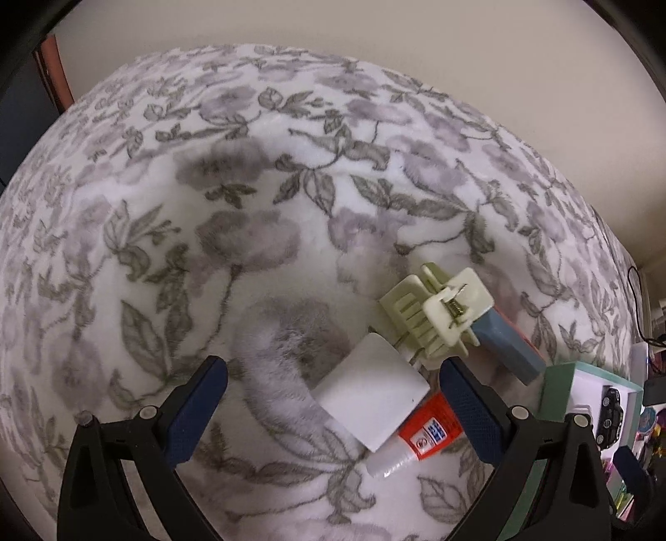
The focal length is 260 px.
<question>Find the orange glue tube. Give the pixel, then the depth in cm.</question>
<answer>(420, 433), 11 centimeters</answer>
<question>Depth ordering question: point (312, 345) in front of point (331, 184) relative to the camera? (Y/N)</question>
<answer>Y</answer>
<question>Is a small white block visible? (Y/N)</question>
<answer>Y</answer>
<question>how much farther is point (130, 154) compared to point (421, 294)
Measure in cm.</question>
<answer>5 centimeters</answer>
